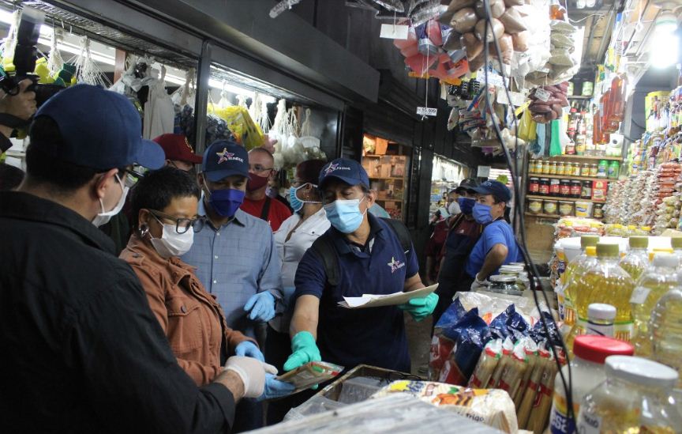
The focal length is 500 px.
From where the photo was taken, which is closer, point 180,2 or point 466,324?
point 466,324

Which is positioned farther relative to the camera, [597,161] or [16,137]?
[597,161]

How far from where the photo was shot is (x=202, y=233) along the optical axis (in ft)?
7.62

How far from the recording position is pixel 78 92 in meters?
1.12

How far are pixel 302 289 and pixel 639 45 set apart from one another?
3398 mm

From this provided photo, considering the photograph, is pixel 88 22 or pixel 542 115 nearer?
pixel 88 22

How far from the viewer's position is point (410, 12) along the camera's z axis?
100.0 inches

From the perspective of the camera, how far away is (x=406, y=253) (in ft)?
8.09

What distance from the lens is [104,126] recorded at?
1.11 meters

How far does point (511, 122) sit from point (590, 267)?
306 cm

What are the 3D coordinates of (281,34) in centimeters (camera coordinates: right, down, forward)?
(-46, -140, 384)

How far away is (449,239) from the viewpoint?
4777 millimetres

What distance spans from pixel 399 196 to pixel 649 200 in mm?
5485

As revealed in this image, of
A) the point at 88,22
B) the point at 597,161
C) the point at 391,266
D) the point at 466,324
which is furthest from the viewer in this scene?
the point at 597,161

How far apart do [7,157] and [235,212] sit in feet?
3.93

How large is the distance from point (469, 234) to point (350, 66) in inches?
85.9

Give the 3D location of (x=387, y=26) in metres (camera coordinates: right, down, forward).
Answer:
(0.24, -1.00, 2.63)

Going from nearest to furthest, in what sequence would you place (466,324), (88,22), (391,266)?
1. (466,324)
2. (391,266)
3. (88,22)

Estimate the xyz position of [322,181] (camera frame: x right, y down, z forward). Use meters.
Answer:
(-0.09, -0.17, 2.35)

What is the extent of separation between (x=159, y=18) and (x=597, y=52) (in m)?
7.55

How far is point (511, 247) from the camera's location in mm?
4258

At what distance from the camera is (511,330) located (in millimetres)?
1481

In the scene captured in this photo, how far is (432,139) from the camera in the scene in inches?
412
